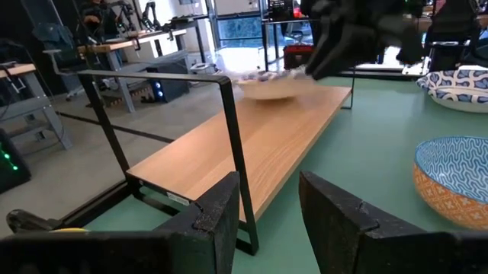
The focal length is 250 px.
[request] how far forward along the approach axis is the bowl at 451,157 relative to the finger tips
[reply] 17.1 centimeters
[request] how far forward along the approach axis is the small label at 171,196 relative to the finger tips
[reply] 15.9 centimeters
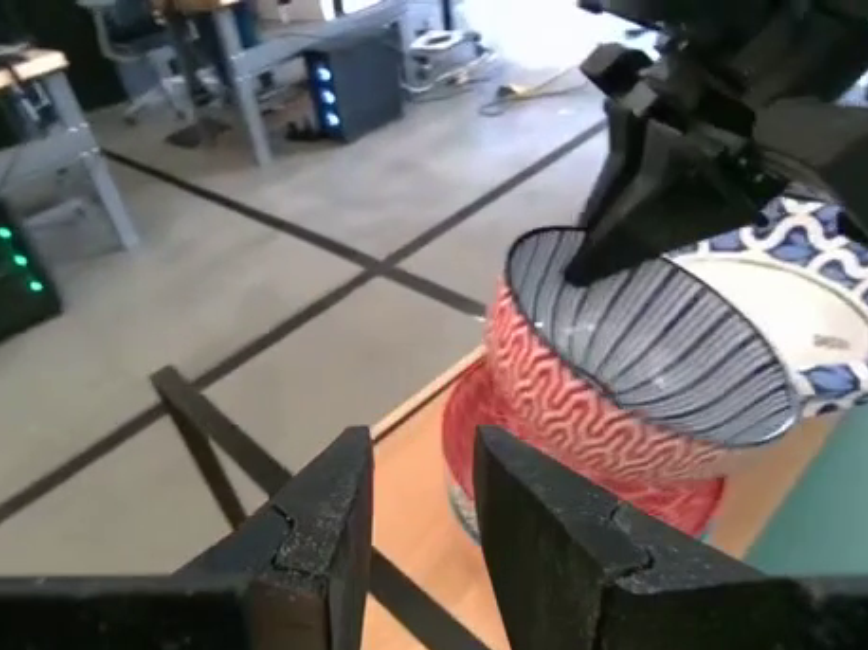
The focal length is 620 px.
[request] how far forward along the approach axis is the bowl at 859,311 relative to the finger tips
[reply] 25.5 centimeters
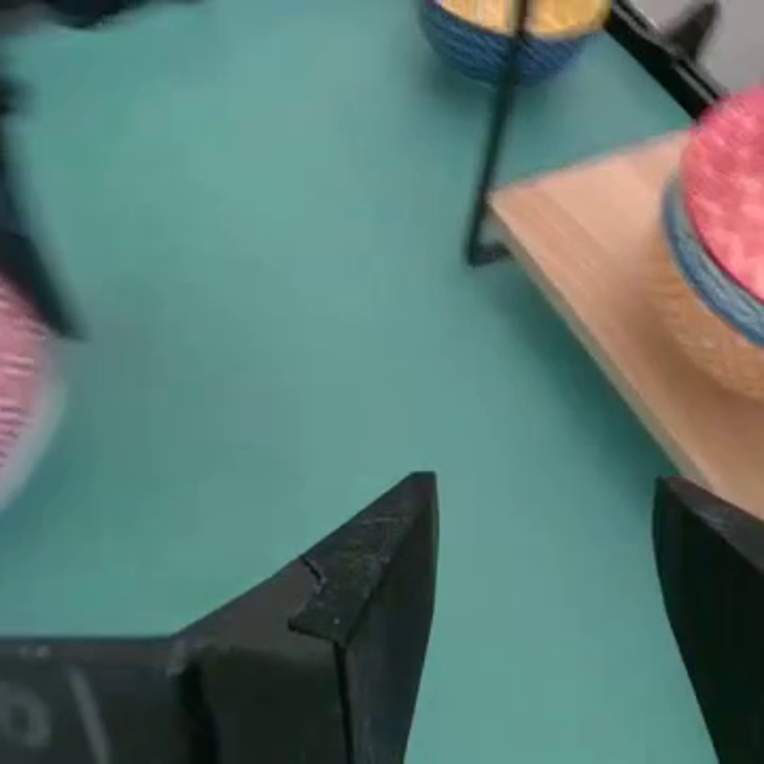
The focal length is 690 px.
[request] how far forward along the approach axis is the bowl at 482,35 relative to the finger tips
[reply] 35.7 centimeters
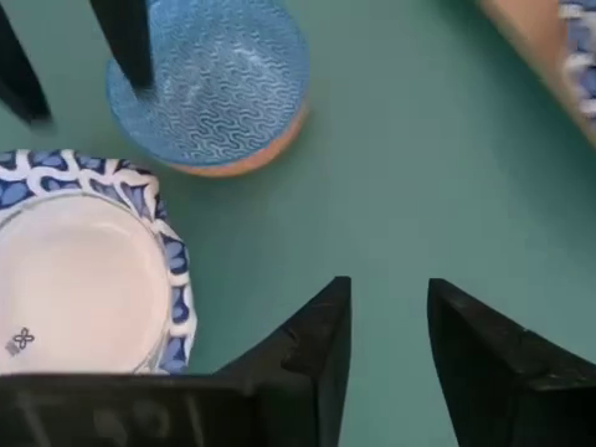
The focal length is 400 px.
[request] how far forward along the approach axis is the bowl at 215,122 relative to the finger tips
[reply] 16.6 centimeters
